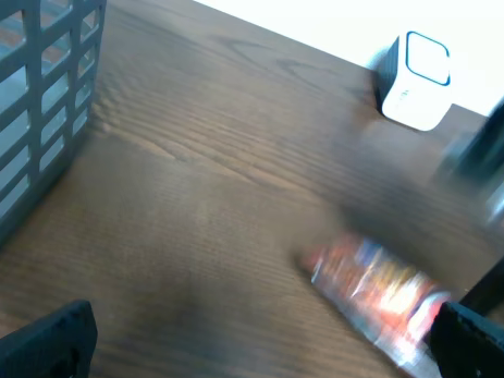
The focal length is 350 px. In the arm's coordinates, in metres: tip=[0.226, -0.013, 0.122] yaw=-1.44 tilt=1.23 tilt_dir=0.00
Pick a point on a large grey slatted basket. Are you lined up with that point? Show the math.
Large grey slatted basket: pixel (5, 52)
Going straight down, the gripper lands: below the image
Offset right in the image ≈ -0.099 m
Offset up in the image ≈ 0.085 m
Image right, in the arm's axes = (cos(yaw), sin(yaw)) = (cos(-1.44), sin(-1.44)) = (0.130, -0.991)
Image up, in the arm's axes = (-sin(yaw), cos(yaw)) = (0.991, 0.130)
Move = offset right * image right + offset up * image up = -0.099 * (0.130, -0.991) + 0.085 * (0.991, 0.130) = (0.071, 0.109) m
Goal = tip + move = (0.226, -0.013) + (0.071, 0.109) = (0.297, 0.096) m
Length of the move = sqrt(0.071^2 + 0.109^2) = 0.130 m
Lined up (within 0.02 m)? 0.130 >= 0.02, so no
